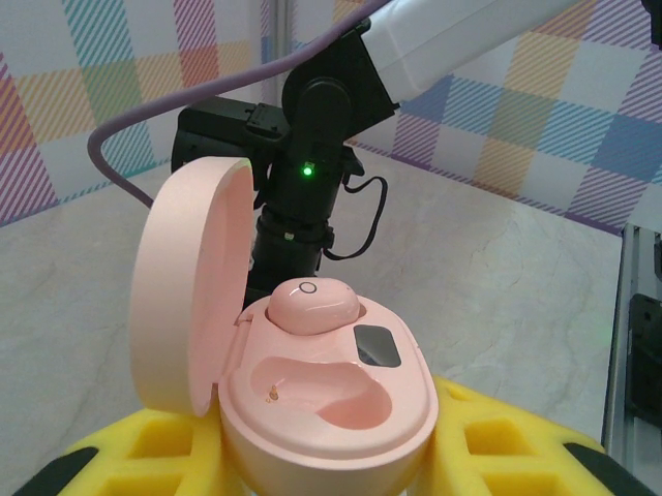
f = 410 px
viewer distance to the point at 29,39:
51 cm.
the point at 123,300 observed depth:
44 cm.
depth reading for the point at 542,401:
38 cm.
proximity winner the point at 560,143 vs the point at 467,339:
The point at 467,339.
the point at 317,254 depth (from camera):
34 cm.
spatial distance the point at 542,401 to the point at 417,266:
21 cm.
